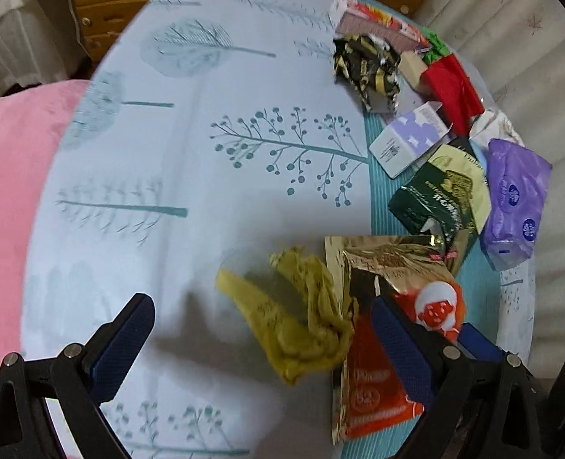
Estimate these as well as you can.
1. Locate a black-gold crumpled wrapper with one point.
(366, 69)
2. Depth to the pale tree-print tablecloth at (198, 128), please.
16.7 centimeters
3. Is a lavender box visible? Return a boolean.
true
